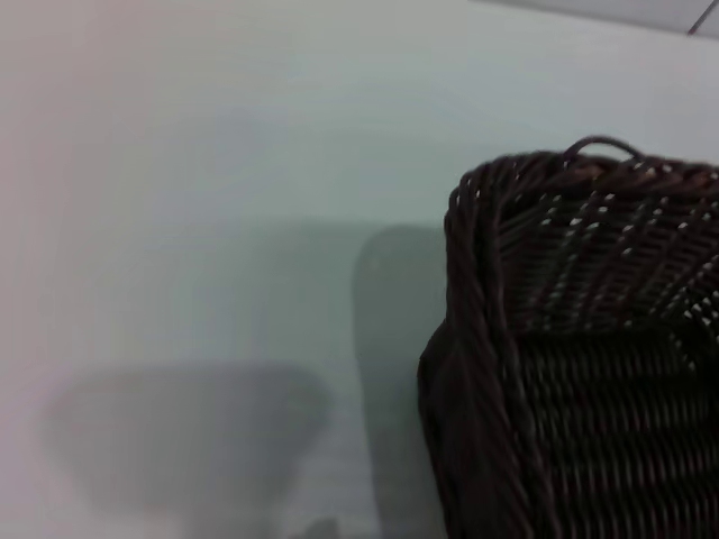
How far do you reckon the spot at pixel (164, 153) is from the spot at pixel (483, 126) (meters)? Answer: roughly 0.19 m
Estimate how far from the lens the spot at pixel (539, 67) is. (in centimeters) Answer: roughly 45 cm
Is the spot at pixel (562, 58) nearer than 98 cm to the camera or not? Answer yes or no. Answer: yes
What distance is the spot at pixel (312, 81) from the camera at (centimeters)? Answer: roughly 39 cm
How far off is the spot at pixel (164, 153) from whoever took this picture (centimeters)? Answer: roughly 35 cm
